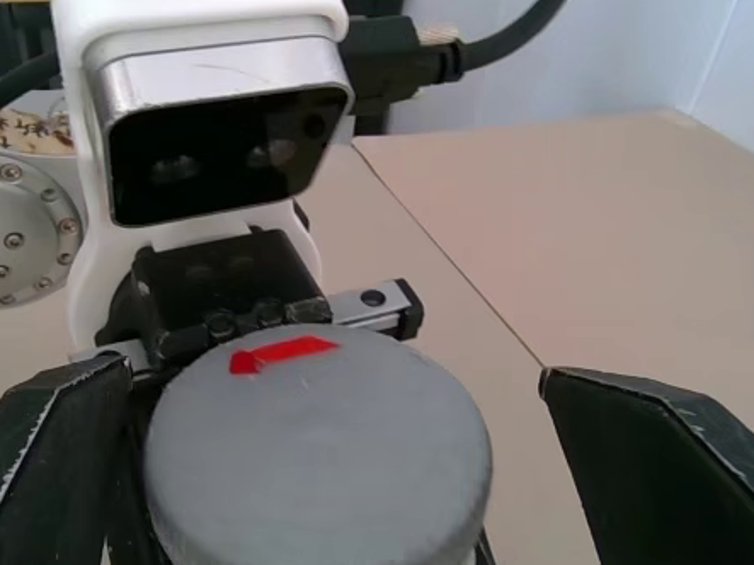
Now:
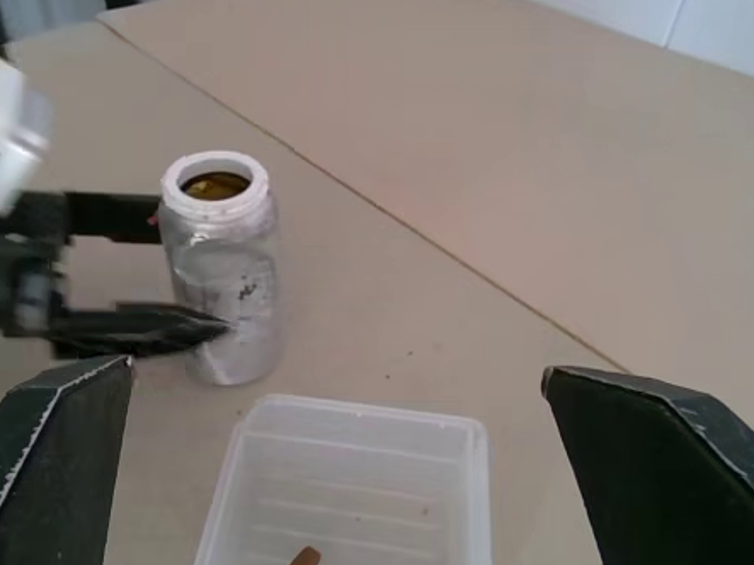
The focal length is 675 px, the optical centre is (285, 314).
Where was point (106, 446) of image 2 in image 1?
on the gripper
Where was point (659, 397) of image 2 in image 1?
on the gripper
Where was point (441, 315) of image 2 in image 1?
out of view
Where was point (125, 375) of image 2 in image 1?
on the gripper
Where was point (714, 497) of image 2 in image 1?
on the gripper
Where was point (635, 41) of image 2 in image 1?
out of view
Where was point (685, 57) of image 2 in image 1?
out of view
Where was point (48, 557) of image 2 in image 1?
on the gripper
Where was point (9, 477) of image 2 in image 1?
on the gripper
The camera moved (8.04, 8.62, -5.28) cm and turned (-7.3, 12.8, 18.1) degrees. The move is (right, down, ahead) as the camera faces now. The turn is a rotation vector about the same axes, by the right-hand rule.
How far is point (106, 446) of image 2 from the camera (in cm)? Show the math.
In image 1: it moves with the camera, so can't triangulate
Depth ≈ 9.0 cm
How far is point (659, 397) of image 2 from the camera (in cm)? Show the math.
In image 1: it moves with the camera, so can't triangulate
Depth ≈ 7.7 cm
